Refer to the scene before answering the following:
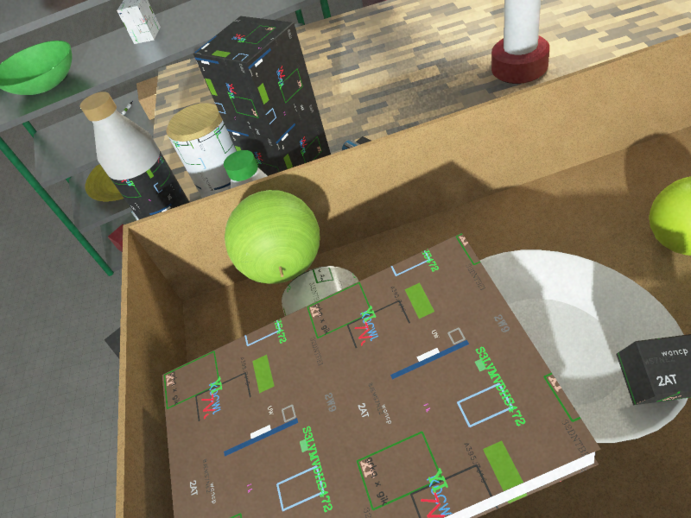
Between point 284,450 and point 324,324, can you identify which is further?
point 324,324

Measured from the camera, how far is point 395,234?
1.903ft

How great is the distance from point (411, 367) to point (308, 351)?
0.073 metres

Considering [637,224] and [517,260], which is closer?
[517,260]

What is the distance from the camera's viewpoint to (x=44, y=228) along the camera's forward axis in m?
1.742

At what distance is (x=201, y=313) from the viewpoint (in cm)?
56.3

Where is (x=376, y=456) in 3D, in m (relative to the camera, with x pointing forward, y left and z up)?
(0.311, -0.018, -0.114)

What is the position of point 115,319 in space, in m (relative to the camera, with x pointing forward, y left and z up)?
(1.420, 0.607, -0.161)

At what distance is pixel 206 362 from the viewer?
15.39 inches

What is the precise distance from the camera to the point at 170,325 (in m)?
0.515

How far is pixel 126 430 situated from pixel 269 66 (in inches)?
13.09

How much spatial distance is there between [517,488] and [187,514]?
0.644 ft

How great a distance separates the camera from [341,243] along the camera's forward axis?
0.581 meters

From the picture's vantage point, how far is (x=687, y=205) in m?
0.449

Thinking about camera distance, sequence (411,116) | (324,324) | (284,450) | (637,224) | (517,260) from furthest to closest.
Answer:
(411,116) → (637,224) → (517,260) → (324,324) → (284,450)

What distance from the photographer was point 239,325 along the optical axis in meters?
0.543

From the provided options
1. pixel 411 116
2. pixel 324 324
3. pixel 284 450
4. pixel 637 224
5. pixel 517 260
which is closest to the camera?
pixel 284 450

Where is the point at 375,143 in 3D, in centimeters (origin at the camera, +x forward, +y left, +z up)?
(50.0, -2.8, 10.7)

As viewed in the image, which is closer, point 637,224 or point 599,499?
point 599,499

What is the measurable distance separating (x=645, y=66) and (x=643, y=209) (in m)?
0.138

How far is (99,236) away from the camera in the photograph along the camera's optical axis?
1.656m

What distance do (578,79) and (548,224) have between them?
141 millimetres

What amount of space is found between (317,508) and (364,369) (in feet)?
0.283
